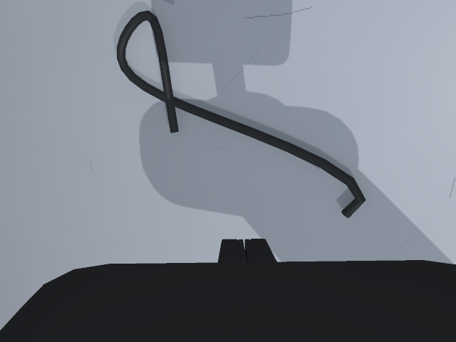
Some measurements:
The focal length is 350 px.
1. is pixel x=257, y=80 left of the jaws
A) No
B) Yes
A) No
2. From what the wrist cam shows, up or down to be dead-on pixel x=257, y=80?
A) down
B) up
B) up
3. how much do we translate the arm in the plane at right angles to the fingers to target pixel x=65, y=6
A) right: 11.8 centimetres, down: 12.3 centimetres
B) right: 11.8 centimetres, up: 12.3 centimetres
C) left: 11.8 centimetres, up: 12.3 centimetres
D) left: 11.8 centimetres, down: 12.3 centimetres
C) left: 11.8 centimetres, up: 12.3 centimetres
